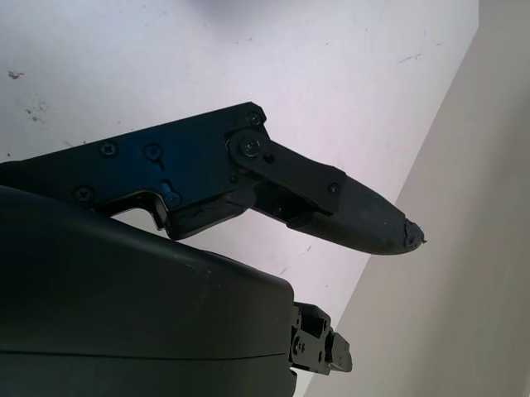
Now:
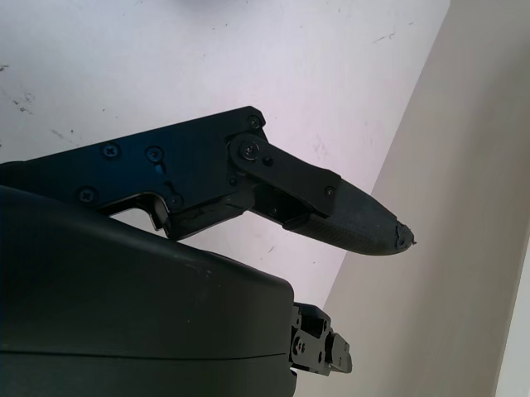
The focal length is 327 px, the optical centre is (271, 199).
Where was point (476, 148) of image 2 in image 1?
[502, 175]
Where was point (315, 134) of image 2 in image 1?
[335, 153]
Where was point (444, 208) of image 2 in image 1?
[465, 235]
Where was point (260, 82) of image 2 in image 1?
[281, 98]
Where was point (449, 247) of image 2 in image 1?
[469, 278]
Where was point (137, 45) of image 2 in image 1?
[157, 57]
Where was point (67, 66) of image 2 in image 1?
[84, 76]
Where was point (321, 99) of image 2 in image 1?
[343, 118]
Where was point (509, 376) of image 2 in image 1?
out of view
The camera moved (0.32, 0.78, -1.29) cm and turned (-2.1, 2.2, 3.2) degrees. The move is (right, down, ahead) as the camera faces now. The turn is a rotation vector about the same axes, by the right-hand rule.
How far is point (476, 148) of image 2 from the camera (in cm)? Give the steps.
Match in image 1: (502, 175)
Lens distortion: small
Without the rotation = (502, 175) rotated by (2.1, -2.2, -3.2) degrees = (483, 151)
Shift in x = 483 − 476 = 7 px, too small to triangulate
Depth by eye ≈ 54.2 cm
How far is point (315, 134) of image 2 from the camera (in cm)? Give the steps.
Match in image 1: (335, 153)
Lens distortion: small
Without the rotation = (335, 153) rotated by (2.1, -2.2, -3.2) degrees = (319, 138)
Shift in x = 319 − 315 = 4 px, too small to triangulate
Depth by eye ≈ 39.7 cm
